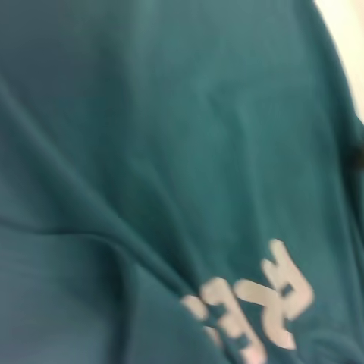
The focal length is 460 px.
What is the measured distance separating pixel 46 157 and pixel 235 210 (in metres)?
0.127

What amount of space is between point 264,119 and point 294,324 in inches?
5.87

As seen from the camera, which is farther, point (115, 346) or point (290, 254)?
point (290, 254)

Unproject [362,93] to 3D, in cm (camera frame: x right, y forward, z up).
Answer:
(17.8, 45.5, 8.8)

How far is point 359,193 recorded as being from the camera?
36.4 centimetres

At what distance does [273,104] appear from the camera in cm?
36.0

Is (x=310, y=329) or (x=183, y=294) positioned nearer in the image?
(x=183, y=294)

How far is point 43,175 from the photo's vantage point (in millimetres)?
230

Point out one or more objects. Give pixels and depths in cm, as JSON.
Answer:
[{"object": "lettering", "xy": [264, 304], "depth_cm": 28.2}]

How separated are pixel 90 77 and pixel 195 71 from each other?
83 millimetres

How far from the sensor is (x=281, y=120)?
36.0 centimetres

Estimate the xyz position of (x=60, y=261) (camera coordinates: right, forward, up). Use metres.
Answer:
(-0.058, 0.225, -0.038)

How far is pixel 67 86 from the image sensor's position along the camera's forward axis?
0.265 metres

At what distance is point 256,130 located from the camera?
1.113 feet

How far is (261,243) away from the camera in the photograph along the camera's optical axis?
296mm

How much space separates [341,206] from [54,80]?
0.228 meters

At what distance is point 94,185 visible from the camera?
9.89 inches

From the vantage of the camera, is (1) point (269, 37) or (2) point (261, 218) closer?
(2) point (261, 218)
